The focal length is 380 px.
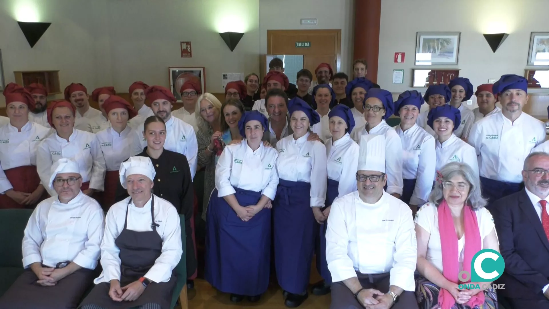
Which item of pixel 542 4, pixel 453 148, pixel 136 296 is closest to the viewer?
pixel 136 296

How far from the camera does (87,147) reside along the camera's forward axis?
2973 millimetres

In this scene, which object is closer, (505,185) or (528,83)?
(505,185)

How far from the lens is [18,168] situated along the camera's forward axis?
10.1ft

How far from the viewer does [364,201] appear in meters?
2.11

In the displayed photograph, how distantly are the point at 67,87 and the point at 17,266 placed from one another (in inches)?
95.8

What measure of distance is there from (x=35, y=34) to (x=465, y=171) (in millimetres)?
5386

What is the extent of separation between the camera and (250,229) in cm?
267

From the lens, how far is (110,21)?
21.9 feet

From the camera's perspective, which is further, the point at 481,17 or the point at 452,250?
the point at 481,17

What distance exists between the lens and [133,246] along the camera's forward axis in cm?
219

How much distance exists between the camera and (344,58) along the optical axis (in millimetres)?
6582

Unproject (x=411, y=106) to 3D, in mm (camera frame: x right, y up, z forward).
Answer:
(1027, 364, 2828)

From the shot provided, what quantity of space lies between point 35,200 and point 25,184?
17cm

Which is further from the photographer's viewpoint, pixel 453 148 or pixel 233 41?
pixel 233 41

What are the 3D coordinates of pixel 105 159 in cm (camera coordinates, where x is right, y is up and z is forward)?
(-137, -4, 307)

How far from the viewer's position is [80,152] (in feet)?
9.58

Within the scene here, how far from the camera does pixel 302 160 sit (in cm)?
263

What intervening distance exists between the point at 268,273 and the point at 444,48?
5.35 metres

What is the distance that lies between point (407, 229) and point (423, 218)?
14 cm

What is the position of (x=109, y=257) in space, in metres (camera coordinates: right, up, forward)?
(-0.94, -0.59, 2.14)

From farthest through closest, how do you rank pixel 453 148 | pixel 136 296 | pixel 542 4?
pixel 542 4
pixel 453 148
pixel 136 296

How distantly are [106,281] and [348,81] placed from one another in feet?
10.8
